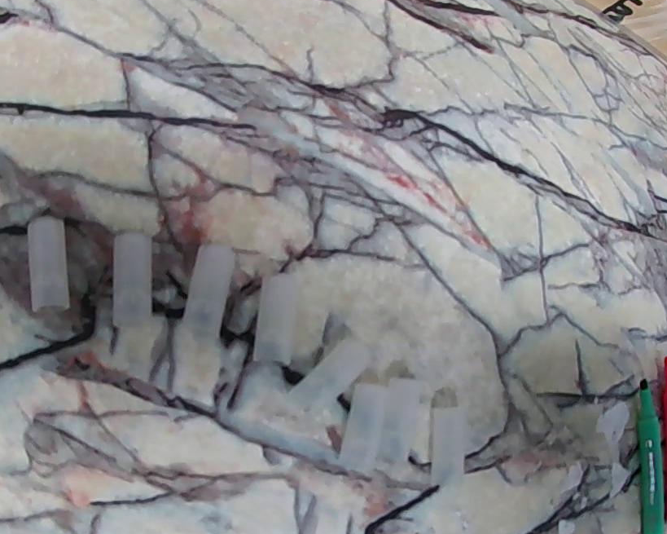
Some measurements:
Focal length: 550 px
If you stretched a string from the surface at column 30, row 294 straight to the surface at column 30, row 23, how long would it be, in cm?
14.2 cm
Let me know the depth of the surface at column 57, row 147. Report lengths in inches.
8.3 in
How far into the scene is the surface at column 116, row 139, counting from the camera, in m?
0.222 m
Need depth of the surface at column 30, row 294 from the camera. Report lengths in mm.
191 mm
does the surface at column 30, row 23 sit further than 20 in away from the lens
nope
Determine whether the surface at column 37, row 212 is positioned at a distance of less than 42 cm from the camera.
yep
